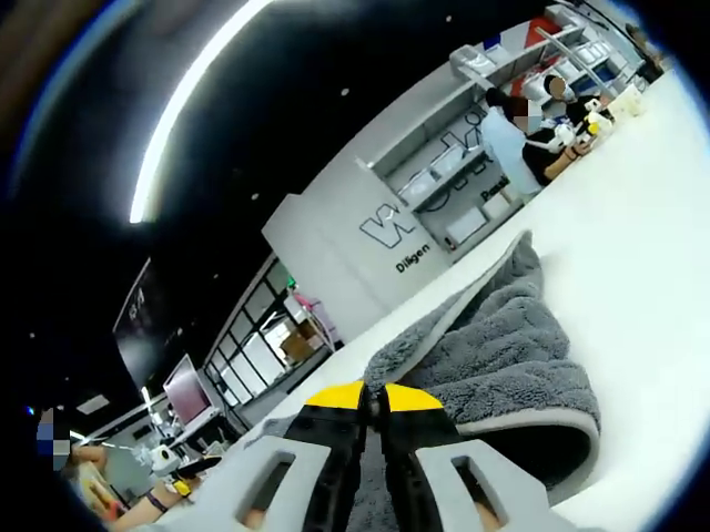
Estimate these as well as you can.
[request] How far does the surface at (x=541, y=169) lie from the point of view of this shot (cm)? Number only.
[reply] 91.5
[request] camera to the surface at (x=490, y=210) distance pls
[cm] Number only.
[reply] 193.5
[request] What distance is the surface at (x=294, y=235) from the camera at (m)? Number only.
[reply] 2.870
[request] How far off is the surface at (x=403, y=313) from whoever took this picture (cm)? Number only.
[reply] 80.7
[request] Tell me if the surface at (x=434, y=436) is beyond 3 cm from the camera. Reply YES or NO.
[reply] YES
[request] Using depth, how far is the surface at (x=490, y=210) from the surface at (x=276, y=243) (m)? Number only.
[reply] 2.577
